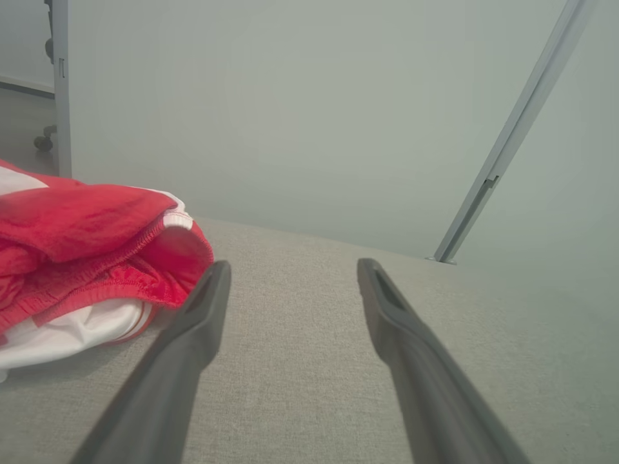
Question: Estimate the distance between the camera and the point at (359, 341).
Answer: 31.8 cm

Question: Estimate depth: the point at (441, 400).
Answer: 6.3 cm

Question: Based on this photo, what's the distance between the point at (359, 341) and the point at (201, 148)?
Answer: 53.6 cm

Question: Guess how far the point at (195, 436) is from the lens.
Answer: 20.6 cm

